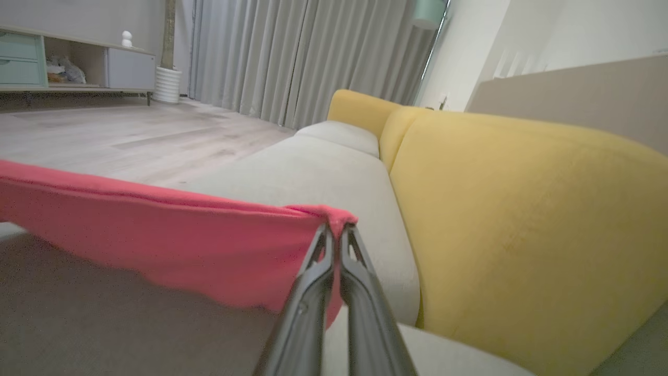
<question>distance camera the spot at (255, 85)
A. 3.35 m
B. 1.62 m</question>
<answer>A</answer>
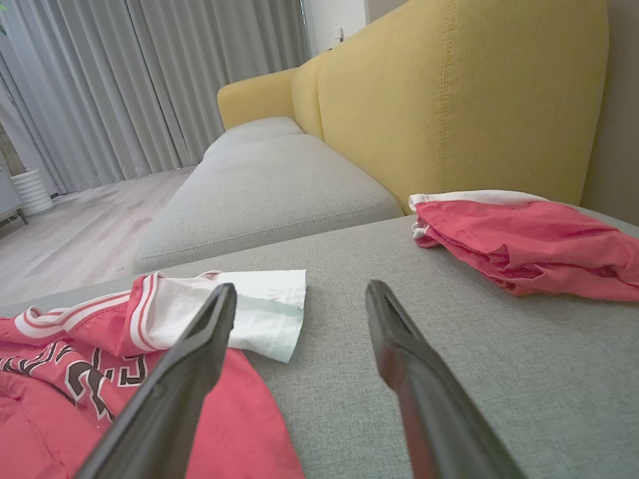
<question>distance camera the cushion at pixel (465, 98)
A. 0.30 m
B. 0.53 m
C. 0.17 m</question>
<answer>B</answer>
